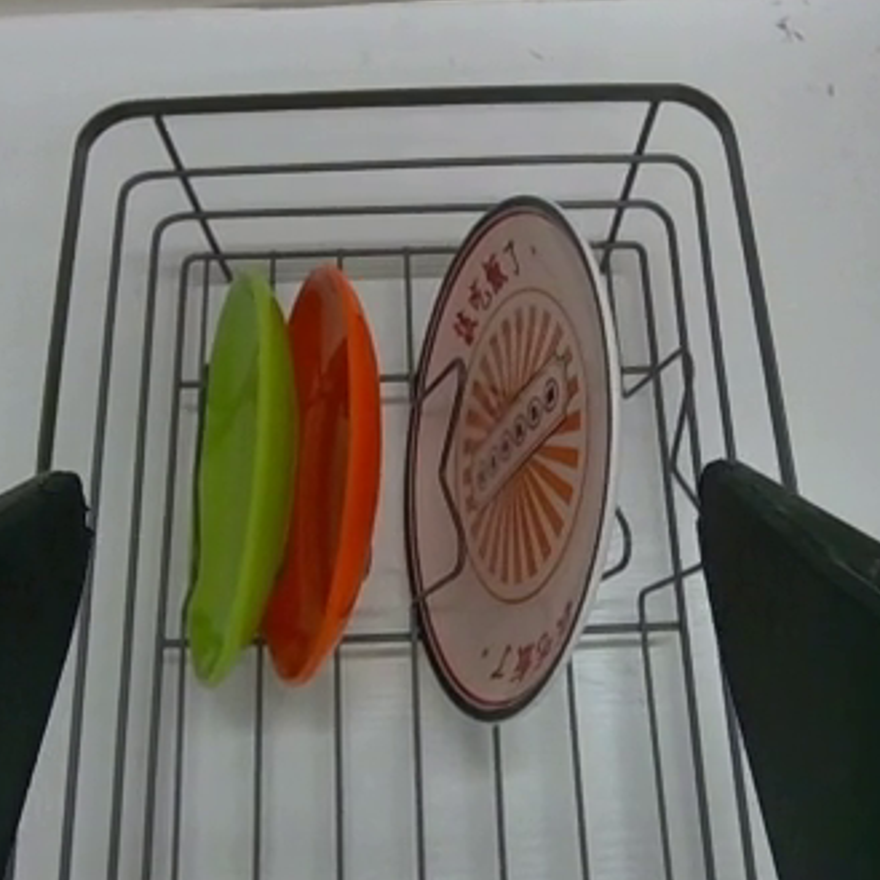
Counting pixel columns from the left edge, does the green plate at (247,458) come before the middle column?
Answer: yes
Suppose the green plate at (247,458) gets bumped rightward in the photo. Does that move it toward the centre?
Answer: yes
